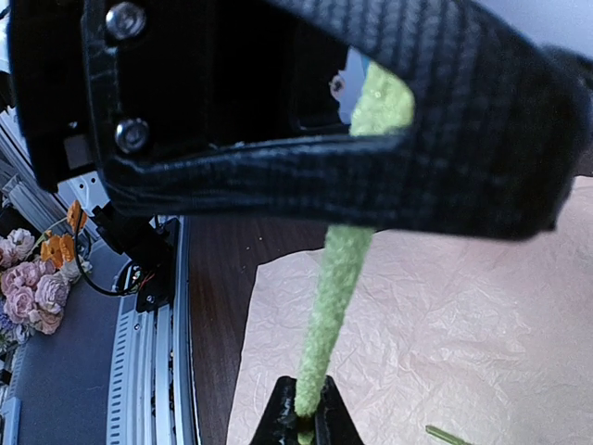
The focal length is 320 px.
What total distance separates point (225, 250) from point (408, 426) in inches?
13.26

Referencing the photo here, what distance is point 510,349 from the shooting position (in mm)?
210

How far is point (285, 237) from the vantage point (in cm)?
42.4

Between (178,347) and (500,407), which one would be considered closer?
(500,407)

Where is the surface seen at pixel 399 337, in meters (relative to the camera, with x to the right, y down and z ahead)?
(0.091, 0.108, 0.266)

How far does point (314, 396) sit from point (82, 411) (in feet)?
1.479

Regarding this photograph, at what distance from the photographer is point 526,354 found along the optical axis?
19.8 centimetres

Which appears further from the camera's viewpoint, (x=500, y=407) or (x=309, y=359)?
(x=500, y=407)

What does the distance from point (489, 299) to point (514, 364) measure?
66mm

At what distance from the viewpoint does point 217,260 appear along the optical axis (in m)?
0.444

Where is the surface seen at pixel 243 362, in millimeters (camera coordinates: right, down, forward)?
(-61, 150, 305)

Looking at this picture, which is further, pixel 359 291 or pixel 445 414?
pixel 359 291

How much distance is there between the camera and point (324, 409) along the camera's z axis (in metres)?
0.069

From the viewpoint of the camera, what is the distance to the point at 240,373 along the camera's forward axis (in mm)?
297

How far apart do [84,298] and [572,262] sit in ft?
2.432

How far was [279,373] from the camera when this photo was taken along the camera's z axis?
0.925 ft

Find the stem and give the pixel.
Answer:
(338, 279)

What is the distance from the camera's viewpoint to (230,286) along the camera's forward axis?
396mm
